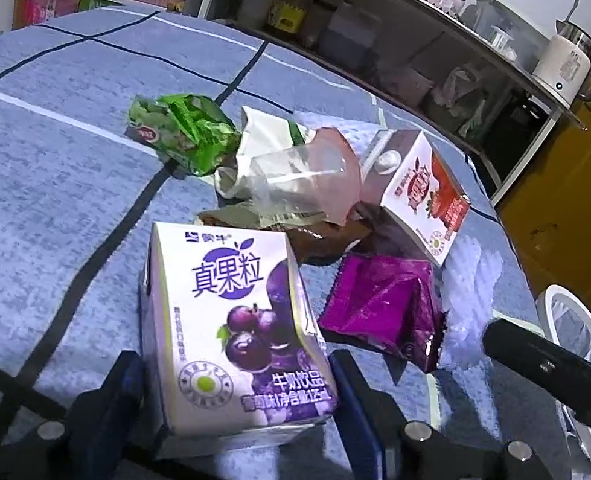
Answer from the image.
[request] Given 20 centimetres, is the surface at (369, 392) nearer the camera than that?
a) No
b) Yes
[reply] b)
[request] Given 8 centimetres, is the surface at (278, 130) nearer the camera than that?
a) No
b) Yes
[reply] a)
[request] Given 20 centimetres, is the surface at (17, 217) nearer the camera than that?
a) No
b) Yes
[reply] b)
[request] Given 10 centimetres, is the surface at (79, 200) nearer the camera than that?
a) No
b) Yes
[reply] a)
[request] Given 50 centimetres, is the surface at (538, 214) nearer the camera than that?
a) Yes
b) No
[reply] b)
